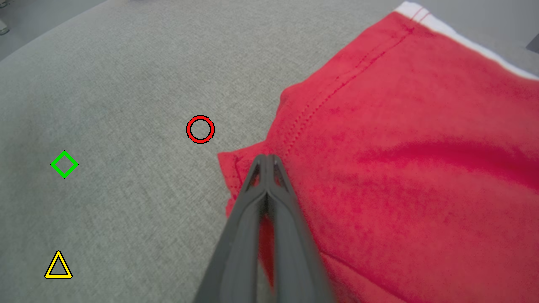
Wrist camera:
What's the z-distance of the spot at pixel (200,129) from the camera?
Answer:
138 millimetres
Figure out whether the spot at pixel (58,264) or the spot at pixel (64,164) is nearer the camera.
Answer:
The spot at pixel (58,264)
